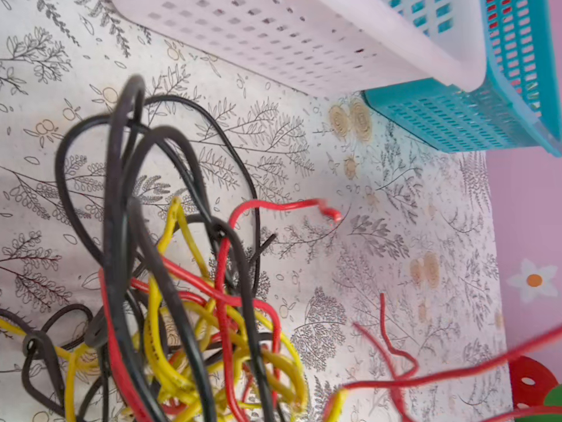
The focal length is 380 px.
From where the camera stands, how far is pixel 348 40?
0.231 m

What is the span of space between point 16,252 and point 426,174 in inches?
18.04

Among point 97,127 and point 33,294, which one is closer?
point 33,294

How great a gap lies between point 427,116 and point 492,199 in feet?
1.259

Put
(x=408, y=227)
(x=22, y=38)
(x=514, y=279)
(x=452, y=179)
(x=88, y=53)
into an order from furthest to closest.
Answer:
(x=514, y=279) → (x=452, y=179) → (x=408, y=227) → (x=88, y=53) → (x=22, y=38)

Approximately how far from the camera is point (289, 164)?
1.011ft

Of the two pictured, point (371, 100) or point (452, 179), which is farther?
point (452, 179)

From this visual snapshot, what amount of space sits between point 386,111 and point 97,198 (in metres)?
0.320

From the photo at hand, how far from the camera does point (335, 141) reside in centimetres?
36.7

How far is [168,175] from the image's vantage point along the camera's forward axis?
0.711ft

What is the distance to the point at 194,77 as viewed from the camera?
0.249m

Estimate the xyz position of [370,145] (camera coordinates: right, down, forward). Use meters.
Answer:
(0.079, -0.054, 0.415)

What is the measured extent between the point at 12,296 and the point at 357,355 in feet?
0.899

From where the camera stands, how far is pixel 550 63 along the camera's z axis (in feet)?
1.744

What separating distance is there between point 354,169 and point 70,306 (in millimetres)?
285

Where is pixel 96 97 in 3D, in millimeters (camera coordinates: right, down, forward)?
(-95, -54, 191)

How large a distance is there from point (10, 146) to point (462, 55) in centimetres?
28.1

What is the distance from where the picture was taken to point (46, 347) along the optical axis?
0.450 feet

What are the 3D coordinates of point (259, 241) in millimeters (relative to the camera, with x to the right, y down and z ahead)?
(-16, 20, 263)

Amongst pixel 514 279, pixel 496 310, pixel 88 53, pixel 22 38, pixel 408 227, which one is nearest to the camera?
pixel 22 38

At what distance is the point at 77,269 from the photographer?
0.536 feet

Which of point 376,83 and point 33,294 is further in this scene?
point 376,83

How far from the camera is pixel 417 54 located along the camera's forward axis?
223 millimetres
